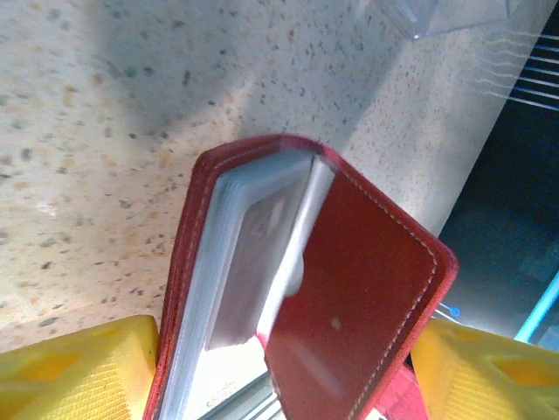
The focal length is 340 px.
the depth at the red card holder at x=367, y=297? ~9.9 centimeters
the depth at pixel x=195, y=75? ~10.1 centimeters
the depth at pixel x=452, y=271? ~7.9 centimeters
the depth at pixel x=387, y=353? ~9.4 centimeters
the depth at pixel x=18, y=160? ~7.6 centimeters
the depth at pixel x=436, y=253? ~8.0 centimeters
